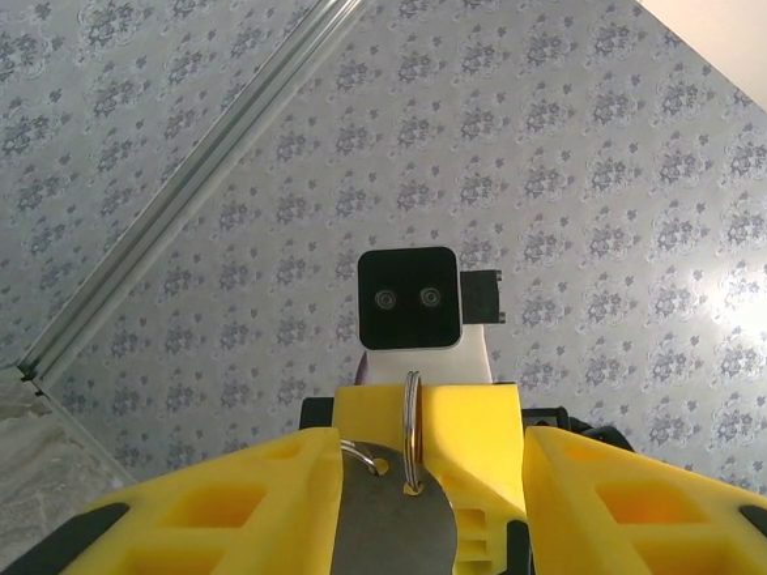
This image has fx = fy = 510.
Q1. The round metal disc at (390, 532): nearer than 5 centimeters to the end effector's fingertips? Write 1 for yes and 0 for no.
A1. 1

